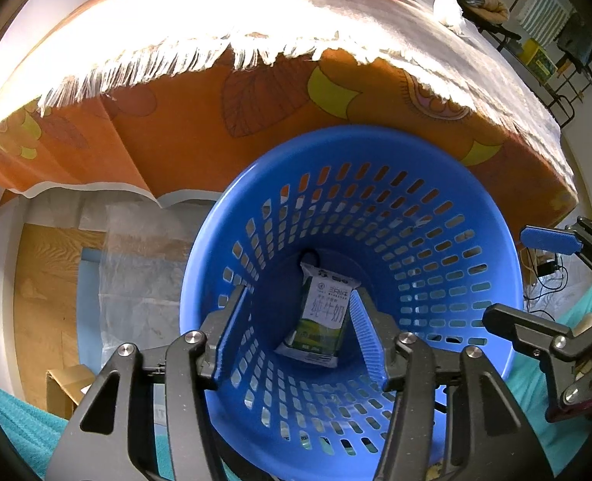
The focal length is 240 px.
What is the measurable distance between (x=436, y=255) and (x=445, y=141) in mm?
132

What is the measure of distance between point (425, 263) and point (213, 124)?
0.26 meters

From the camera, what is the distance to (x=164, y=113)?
0.12 metres

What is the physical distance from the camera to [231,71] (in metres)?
0.10

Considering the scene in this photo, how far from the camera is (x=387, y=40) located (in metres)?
0.11

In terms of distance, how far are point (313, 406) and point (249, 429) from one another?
12.1 centimetres

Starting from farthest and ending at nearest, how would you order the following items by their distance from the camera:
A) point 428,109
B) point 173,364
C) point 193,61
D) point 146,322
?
point 146,322 → point 428,109 → point 193,61 → point 173,364

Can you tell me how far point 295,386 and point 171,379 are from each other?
0.23 meters

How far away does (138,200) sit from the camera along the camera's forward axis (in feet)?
1.19

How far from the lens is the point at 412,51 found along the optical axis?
108 mm

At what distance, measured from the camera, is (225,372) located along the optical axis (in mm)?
71

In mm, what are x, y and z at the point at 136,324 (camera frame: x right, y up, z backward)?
(-269, -143, -316)

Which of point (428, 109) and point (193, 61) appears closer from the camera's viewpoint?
point (193, 61)

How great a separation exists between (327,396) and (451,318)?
16.2 cm

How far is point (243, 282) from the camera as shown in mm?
203

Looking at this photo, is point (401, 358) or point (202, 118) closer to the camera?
point (401, 358)

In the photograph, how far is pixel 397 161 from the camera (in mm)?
166

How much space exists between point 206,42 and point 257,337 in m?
0.30

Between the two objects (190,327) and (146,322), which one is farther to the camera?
(146,322)

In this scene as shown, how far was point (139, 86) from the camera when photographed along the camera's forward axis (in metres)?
0.09

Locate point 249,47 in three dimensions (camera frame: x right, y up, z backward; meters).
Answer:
(-0.024, 0.095, -0.088)

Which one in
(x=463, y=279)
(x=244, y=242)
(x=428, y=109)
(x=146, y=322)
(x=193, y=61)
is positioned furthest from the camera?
(x=146, y=322)

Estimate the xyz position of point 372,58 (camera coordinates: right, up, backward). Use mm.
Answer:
(40, 94, -92)
